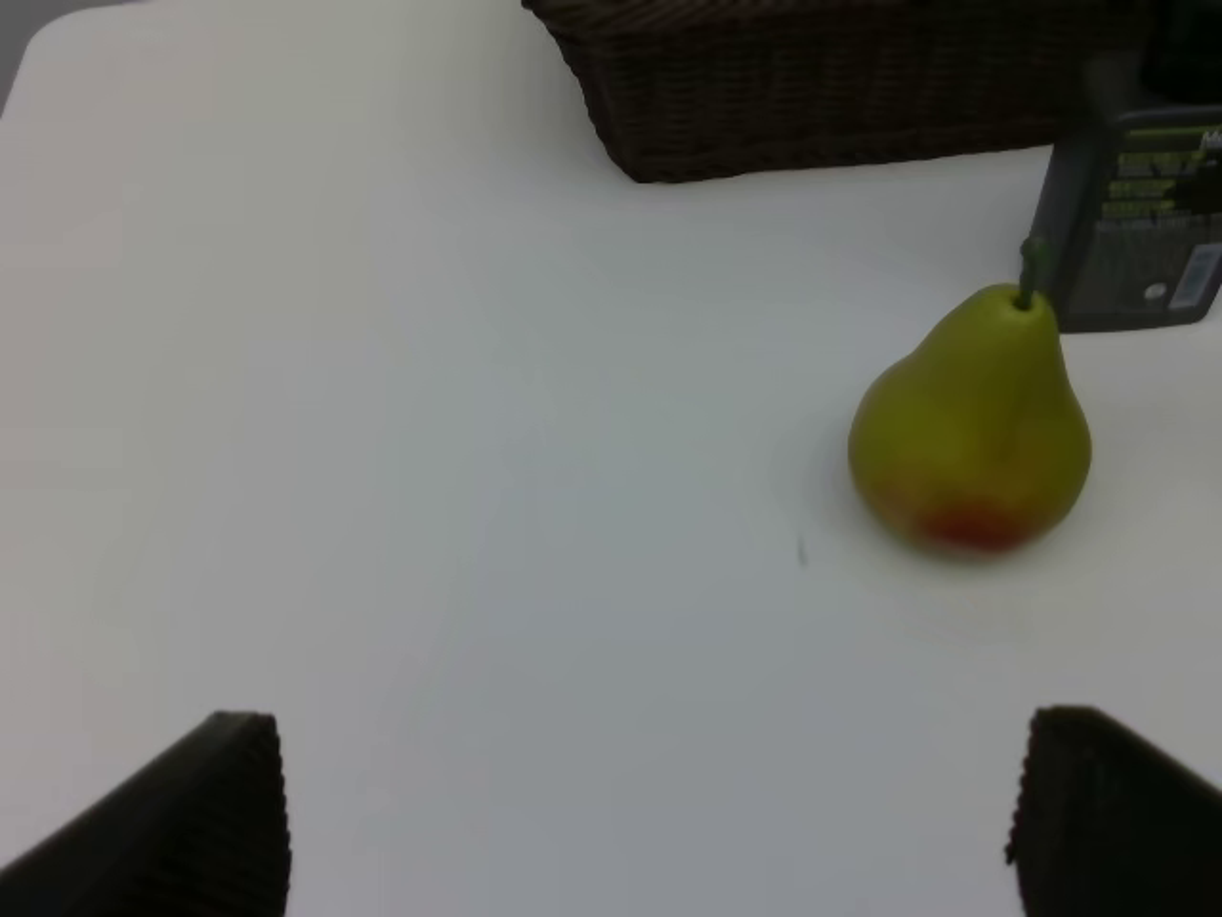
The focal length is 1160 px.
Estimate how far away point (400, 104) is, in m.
0.526
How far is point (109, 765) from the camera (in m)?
0.336
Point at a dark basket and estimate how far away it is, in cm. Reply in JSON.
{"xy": [701, 86], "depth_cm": 45.3}
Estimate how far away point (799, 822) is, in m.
0.320
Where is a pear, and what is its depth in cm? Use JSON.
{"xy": [969, 440], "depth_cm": 32.9}
